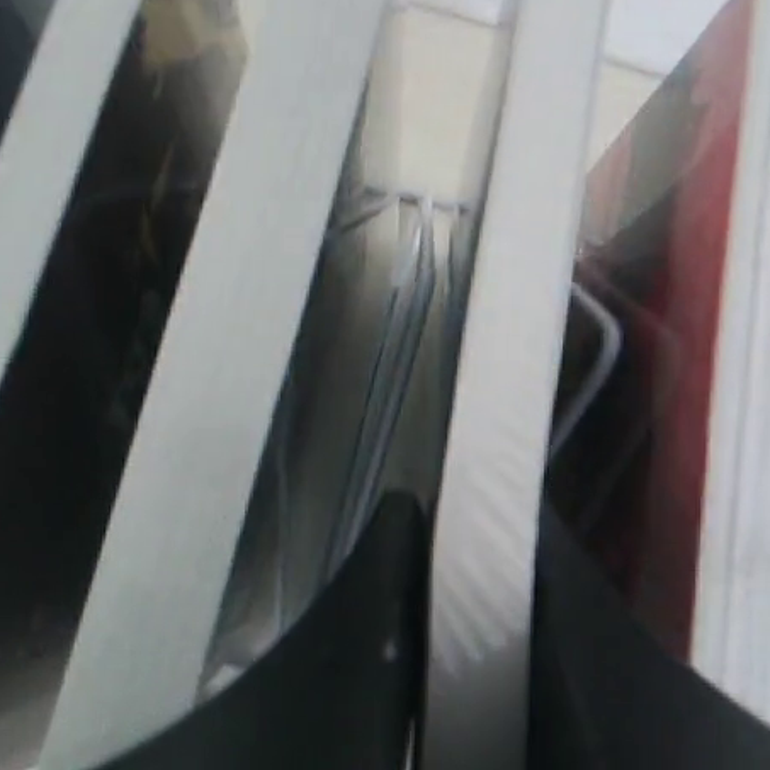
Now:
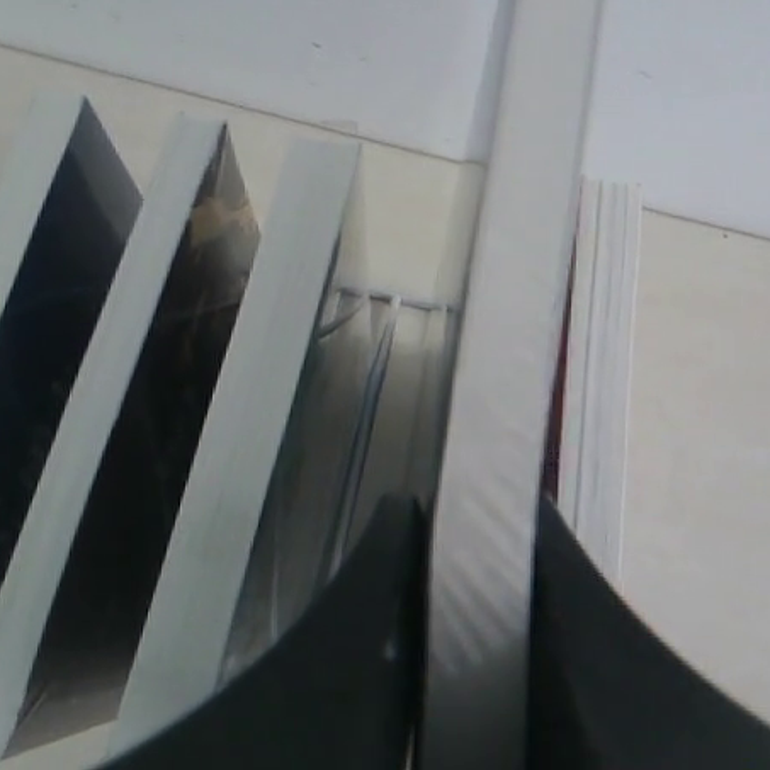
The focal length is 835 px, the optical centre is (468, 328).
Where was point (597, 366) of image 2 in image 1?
[769, 276]
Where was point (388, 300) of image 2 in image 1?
[416, 201]
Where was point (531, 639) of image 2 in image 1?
on the gripper
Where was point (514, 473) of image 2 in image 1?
moved
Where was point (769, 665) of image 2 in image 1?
out of view
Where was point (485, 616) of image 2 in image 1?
moved
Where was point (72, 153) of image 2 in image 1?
out of view
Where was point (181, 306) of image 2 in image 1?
[131, 171]
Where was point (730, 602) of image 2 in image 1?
out of view
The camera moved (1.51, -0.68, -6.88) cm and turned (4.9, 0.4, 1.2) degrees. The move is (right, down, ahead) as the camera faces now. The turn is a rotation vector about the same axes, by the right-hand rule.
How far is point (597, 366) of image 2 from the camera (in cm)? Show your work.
Same point in image 1: (769, 276)
Lens distortion: small
Without the rotation = (769, 276) rotated by (-4.9, -0.4, -1.2) degrees = (761, 341)
Shift in x = 761 − 597 = 164 px
Pixels from centre = 761 − 468 = 293 px
Depth = (focal length × move right − pixels from centre × move ahead) ÷ shift = (835 × 1.51 − 293 × (-6.88)) ÷ 164 = (1260.85 − (-2015.84)) ÷ 164 = 3276.69 ÷ 164 = 20.0 cm
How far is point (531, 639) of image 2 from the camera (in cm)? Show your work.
Same point in image 1: it moves with the camera, so can't triangulate
Depth ≈ 8.6 cm
